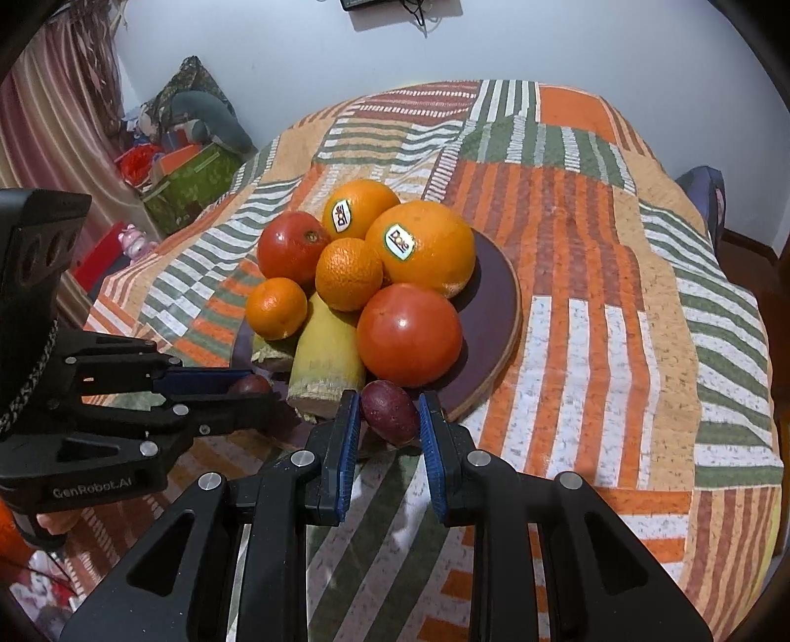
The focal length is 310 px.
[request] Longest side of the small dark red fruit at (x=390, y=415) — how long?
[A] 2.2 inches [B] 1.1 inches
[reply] [B]
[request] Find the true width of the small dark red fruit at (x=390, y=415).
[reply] 0.8 inches
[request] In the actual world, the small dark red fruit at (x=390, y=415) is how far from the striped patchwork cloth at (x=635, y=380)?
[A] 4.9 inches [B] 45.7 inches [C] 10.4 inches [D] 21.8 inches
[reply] [A]
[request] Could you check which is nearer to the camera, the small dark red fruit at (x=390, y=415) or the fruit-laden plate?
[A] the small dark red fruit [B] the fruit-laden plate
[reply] [A]
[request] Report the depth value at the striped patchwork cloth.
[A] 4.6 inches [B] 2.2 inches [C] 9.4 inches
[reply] [A]
